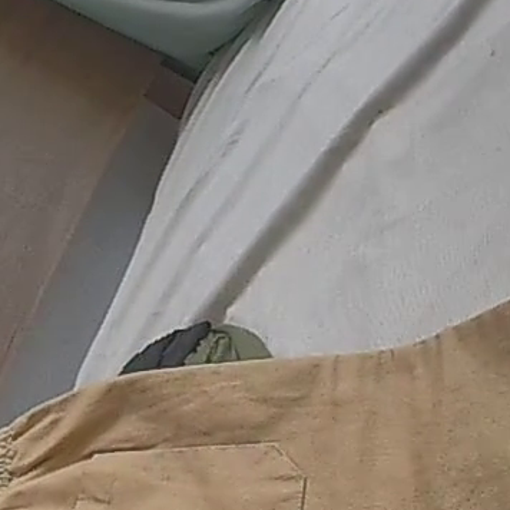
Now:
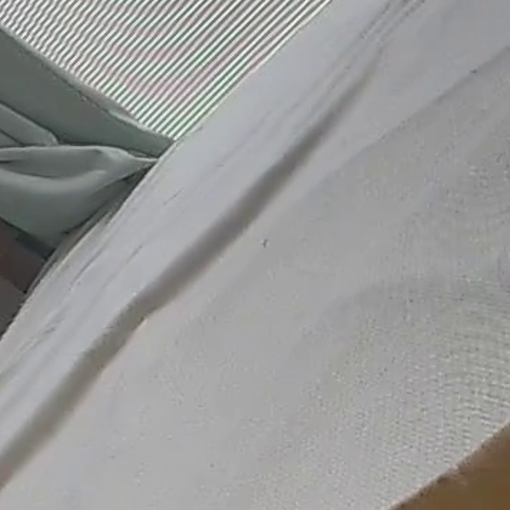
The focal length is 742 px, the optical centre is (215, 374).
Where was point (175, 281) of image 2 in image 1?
[398, 86]
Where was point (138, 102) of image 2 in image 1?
out of view
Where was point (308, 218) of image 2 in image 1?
out of view
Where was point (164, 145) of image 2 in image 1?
out of view
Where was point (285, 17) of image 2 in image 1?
out of view
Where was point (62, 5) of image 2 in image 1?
out of view
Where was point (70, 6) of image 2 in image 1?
out of view
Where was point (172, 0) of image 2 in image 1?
out of view
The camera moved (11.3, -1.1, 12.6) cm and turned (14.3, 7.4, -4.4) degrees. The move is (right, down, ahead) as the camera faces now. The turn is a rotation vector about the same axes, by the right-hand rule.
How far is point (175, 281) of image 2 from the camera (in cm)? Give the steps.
Match in image 1: (398, 86)
Lens distortion: too large to triangulate
Estimated depth ≈ 52.2 cm
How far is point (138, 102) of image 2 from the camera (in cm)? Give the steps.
Match in image 1: out of view, so can't triangulate
Estimated depth ≈ 121.1 cm
